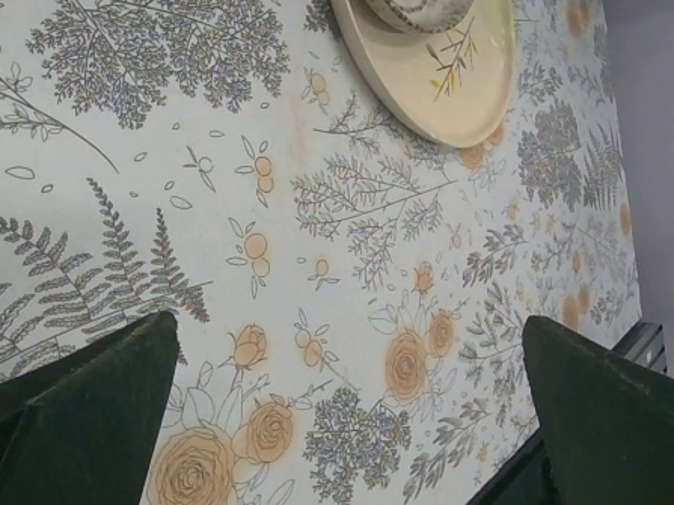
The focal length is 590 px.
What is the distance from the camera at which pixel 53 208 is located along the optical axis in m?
0.20

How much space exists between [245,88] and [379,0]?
0.09m

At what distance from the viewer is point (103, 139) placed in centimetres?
21.3

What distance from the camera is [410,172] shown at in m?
0.36

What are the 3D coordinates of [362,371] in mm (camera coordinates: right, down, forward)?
(14, 63, 312)

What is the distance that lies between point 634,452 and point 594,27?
668 mm

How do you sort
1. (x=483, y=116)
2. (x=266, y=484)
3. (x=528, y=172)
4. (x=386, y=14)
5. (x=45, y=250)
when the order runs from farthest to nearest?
1. (x=528, y=172)
2. (x=483, y=116)
3. (x=386, y=14)
4. (x=266, y=484)
5. (x=45, y=250)

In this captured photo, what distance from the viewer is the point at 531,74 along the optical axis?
504mm

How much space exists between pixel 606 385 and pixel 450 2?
323 mm

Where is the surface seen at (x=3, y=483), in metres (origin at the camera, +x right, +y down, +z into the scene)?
(-0.044, 0.030, 0.078)

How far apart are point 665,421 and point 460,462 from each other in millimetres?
320

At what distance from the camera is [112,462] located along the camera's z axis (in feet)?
0.37

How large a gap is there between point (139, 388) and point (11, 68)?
0.13m

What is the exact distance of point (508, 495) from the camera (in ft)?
1.39

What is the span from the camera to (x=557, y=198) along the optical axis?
20.83 inches

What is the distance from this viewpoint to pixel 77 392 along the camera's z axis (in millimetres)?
97

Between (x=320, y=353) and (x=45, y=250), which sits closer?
(x=45, y=250)

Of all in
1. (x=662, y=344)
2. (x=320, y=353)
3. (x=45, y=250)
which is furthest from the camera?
(x=662, y=344)

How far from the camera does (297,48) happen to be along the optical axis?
0.29m

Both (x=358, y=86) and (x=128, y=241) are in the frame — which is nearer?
(x=128, y=241)

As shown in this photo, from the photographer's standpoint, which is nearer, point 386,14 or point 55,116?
point 55,116

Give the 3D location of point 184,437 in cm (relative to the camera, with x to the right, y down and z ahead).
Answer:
(-5.9, 7.2, 23.0)

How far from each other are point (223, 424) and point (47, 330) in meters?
0.08
